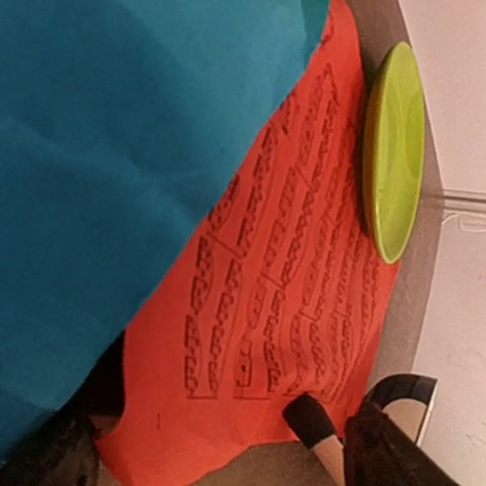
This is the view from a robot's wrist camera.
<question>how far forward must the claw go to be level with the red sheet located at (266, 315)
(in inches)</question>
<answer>3.1 in forward.</answer>
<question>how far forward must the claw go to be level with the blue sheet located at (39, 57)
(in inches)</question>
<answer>0.8 in forward.</answer>
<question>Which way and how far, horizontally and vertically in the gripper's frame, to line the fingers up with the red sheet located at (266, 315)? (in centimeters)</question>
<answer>In the gripper's frame, pointing the fingers straight at the red sheet located at (266, 315) calls for a shift of 1.8 cm to the right and 2.9 cm down.</answer>
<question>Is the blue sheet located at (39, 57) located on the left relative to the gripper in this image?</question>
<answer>Yes</answer>
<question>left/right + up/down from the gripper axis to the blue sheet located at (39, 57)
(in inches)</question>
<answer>Shift 1.4 in to the left and 3.1 in up.</answer>
